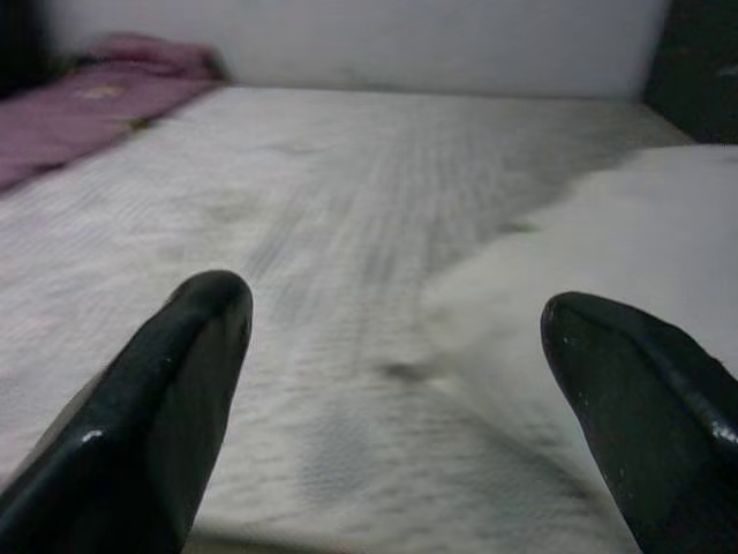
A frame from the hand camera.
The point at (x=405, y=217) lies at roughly 72.8 centimetres from the camera.
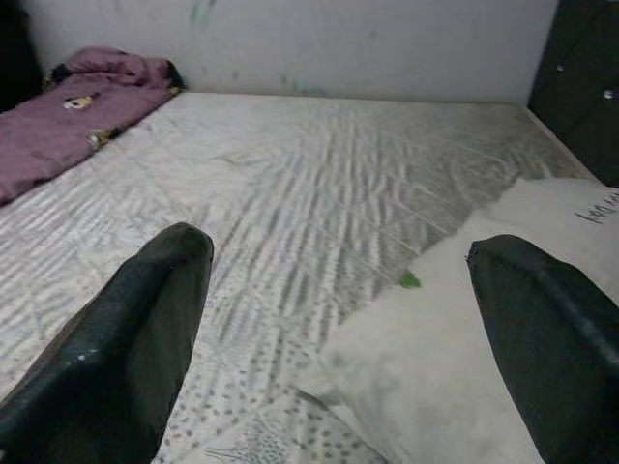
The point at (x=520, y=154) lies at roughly 103.5 centimetres from the camera.
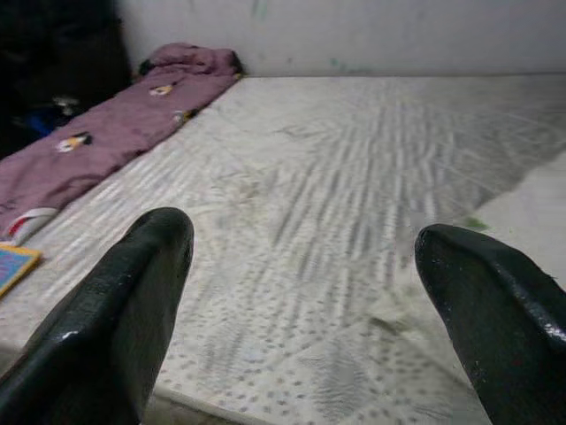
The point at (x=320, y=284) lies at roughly 57.3 centimetres from the camera.
